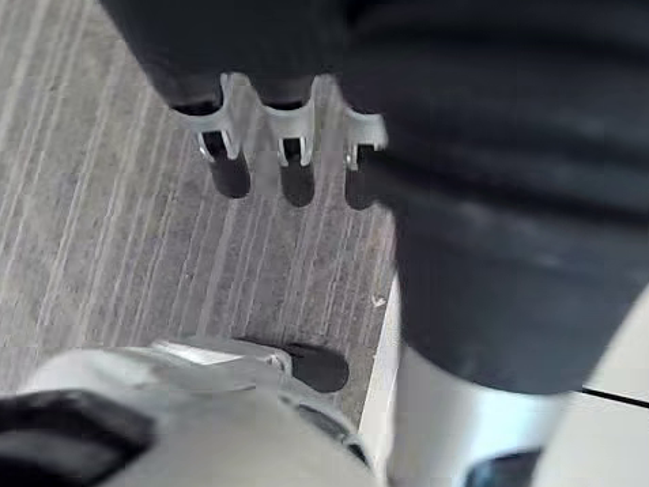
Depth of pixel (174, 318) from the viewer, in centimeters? 60.6 centimeters.
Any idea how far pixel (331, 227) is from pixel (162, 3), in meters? ~0.569 meters
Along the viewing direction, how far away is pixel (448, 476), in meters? I'd say 0.091 meters.
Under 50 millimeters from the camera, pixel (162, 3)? no
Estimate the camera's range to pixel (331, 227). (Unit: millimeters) Depth: 651 millimeters.
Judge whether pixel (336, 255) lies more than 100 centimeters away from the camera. no
